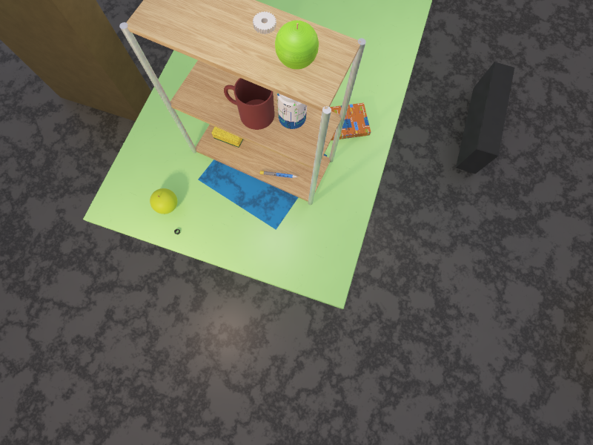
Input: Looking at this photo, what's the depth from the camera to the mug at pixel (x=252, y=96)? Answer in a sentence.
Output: It's roughly 0.882 m from the lens.
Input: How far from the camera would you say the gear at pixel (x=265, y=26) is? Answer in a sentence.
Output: That's 0.645 m.
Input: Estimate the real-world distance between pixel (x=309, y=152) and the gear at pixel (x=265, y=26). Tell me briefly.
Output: Best guess: 0.306 m.
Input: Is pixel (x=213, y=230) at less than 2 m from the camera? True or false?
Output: True
